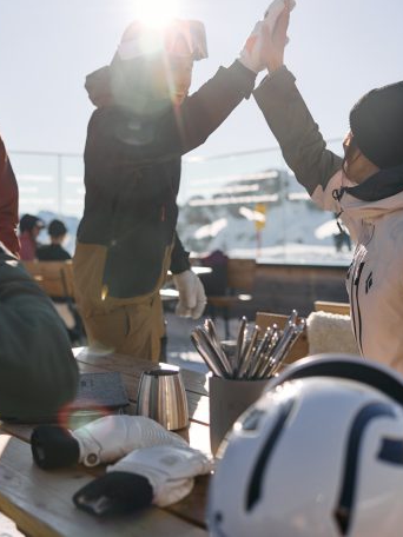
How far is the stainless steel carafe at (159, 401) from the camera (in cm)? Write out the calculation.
Edges: (167, 364), (167, 430)
Physical size: about 12.7 cm
Size in pixels = 430 - 364 = 66 px
Focal length: about 640 px
Distance = focal length * physical size / size in pixels = 640 * 12.7 / 66 = 123.2 cm
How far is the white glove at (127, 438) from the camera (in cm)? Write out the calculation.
Edges: (79, 460), (180, 436)
Physical size: about 16.8 cm
Size in pixels = sqrt((180 - 79)^2 + (460 - 436)^2) = 104 px
Distance = focal length * physical size / size in pixels = 640 * 16.8 / 104 = 103.4 cm
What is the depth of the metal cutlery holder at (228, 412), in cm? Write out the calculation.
Edges: (214, 375), (214, 455)
Physical size: about 12.8 cm
Size in pixels = 455 - 375 = 80 px
Distance = focal length * physical size / size in pixels = 640 * 12.8 / 80 = 102.4 cm
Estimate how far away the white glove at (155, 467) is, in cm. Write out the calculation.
Edges: (106, 470), (210, 470)
Physical size: about 14.5 cm
Size in pixels = 210 - 106 = 104 px
Distance = focal length * physical size / size in pixels = 640 * 14.5 / 104 = 89.2 cm
